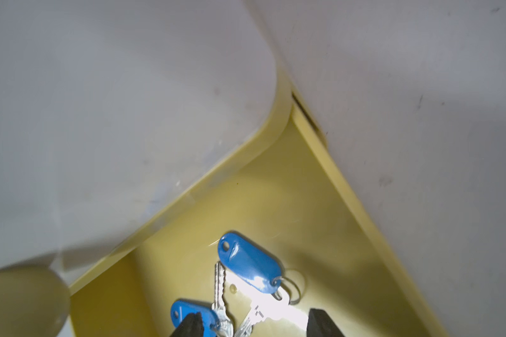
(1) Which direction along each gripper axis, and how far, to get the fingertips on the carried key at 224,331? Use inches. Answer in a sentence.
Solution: It's 0.4 inches to the left, 2.3 inches down and 1.3 inches forward in the gripper's frame.
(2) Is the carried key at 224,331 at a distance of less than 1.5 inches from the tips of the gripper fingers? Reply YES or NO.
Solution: NO
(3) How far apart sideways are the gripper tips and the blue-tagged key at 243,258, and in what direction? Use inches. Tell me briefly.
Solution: Estimate: 0.1 inches to the right.
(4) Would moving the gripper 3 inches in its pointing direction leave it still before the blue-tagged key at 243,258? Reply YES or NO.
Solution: NO
